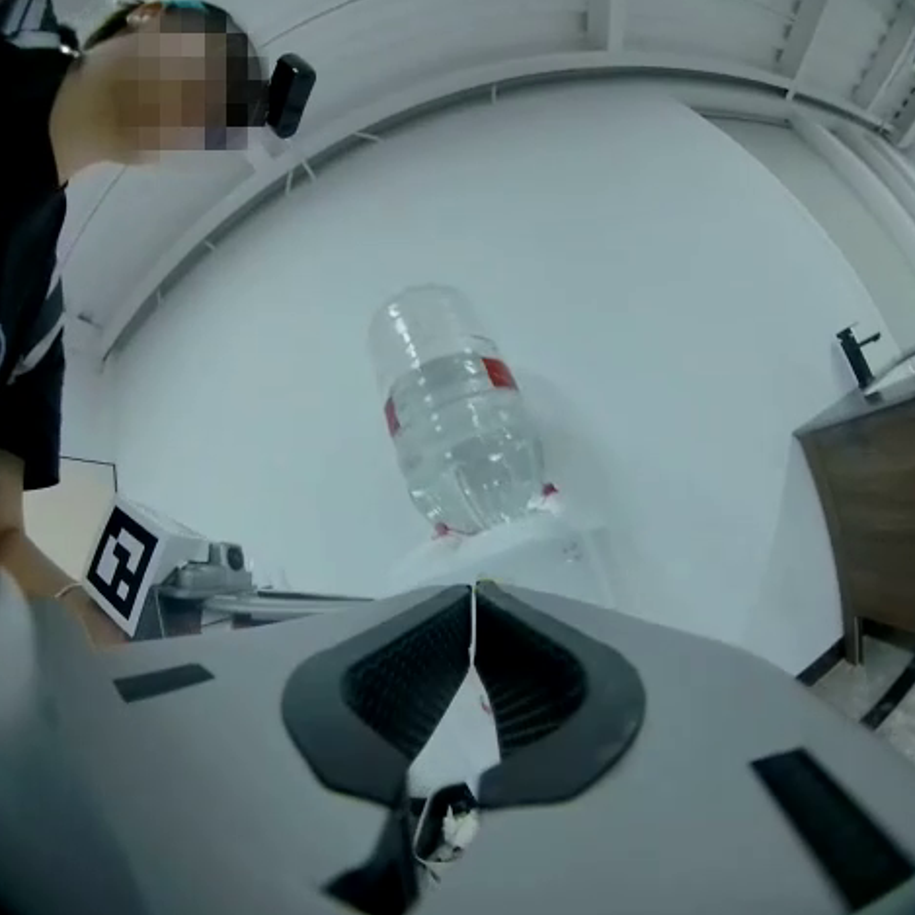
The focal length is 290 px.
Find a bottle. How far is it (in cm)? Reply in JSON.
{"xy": [461, 428], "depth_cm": 43.0}
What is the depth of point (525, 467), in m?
0.425
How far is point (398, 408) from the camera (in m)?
0.464
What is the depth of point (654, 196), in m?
0.752
